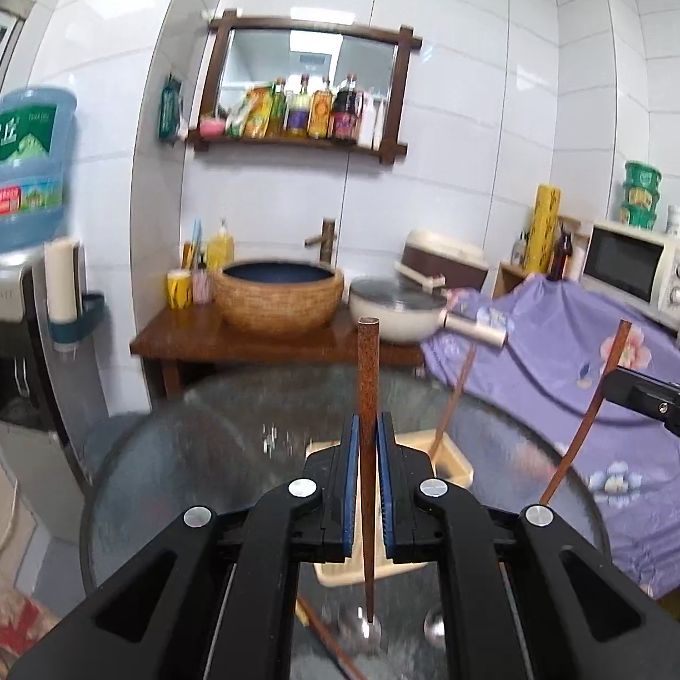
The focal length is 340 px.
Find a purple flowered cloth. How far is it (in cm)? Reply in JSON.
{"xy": [563, 328], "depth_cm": 95.1}
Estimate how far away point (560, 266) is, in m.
1.060
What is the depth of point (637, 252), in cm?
78.1
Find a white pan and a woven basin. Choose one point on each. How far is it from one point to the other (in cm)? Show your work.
White pan: at (411, 315), depth ~ 87.4 cm
Woven basin: at (269, 298), depth ~ 80.0 cm
Difference in the image plane ~ 35.4 cm
Depth difference = 87.4 - 80.0 = 7.4 cm
Straight-line distance = sqrt(difference in the image plane**2 + depth difference**2) = sqrt(35.4**2 + 7.4**2) = 36.2 cm
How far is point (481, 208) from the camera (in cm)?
126.5
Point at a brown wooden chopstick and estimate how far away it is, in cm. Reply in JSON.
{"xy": [624, 328], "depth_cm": 14.8}
